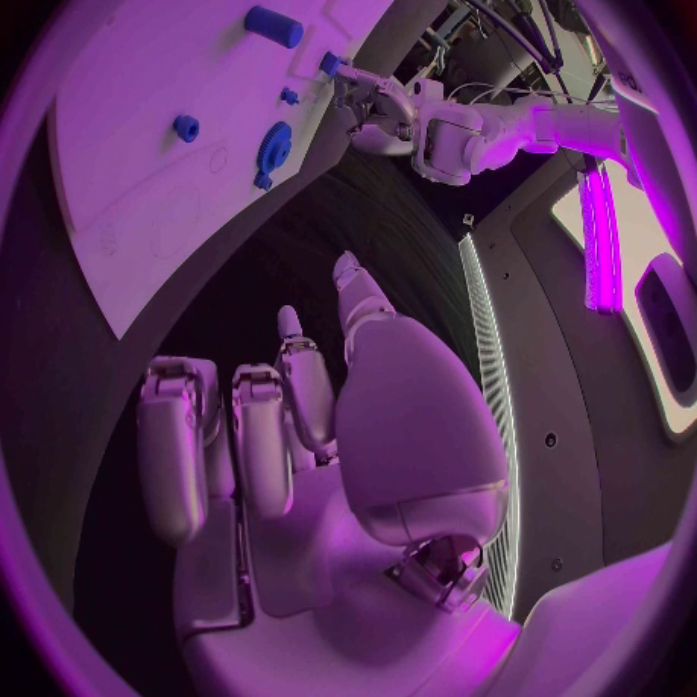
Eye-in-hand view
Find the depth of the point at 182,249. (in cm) It's roughly 16.9cm from the lens.
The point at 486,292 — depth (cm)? 193.2cm, roughly.
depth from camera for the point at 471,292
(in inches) About 84.5in.
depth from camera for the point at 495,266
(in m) 1.952m, roughly.
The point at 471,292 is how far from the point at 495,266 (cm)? I'd say 39.1cm.
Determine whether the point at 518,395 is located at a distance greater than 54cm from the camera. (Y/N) Y
